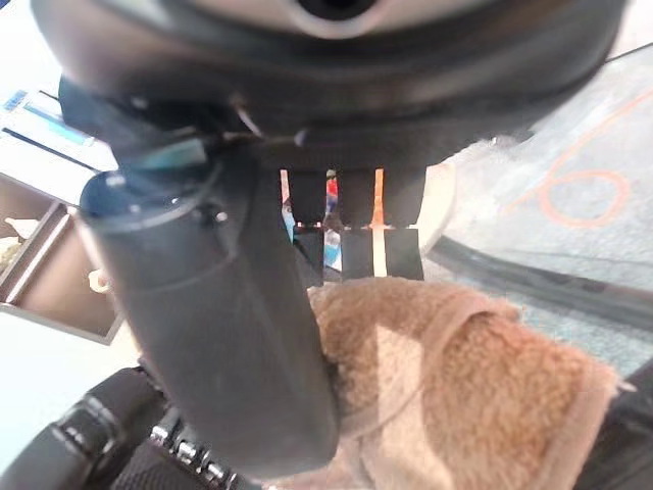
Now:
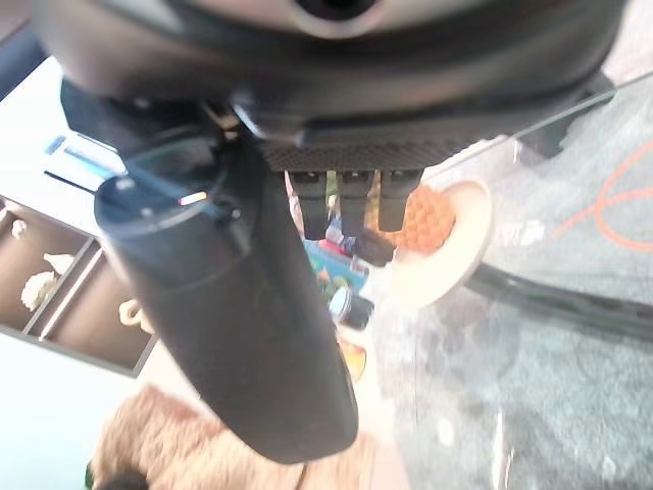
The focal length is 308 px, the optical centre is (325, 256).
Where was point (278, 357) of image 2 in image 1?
on the gripper
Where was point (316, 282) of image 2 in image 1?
moved
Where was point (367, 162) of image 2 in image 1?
on the gripper
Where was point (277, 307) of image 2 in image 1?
on the gripper
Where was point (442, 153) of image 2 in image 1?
on the gripper
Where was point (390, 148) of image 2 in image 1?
on the gripper
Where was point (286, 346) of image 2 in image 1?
on the gripper
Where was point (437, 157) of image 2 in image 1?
on the gripper
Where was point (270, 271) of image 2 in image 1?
on the gripper
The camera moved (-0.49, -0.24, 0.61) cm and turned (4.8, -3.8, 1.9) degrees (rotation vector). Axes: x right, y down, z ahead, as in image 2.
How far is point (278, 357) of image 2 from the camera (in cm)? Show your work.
In image 1: it moves with the camera, so can't triangulate
Depth by eye ≈ 7.0 cm
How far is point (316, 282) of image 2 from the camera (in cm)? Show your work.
In image 1: it moved, so can't triangulate
Depth by eye ≈ 7.7 cm
